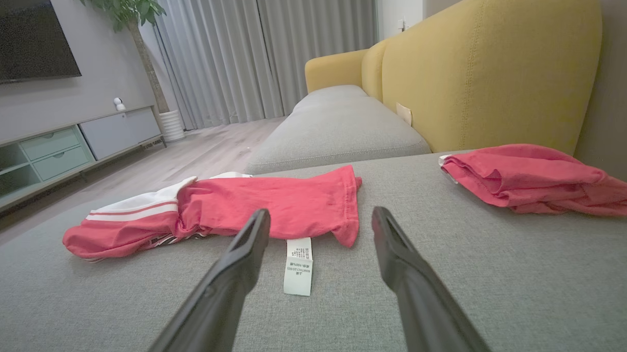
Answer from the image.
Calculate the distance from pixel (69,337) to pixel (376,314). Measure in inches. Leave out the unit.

11.2

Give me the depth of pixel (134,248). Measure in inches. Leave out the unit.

11.9

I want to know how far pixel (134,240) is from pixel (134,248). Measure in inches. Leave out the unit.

0.4

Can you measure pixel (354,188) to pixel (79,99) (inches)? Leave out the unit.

129.1

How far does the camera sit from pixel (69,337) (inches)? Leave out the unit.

8.5

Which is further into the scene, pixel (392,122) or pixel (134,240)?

pixel (392,122)

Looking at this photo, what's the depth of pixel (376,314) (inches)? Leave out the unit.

7.6

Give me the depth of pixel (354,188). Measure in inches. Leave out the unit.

13.2

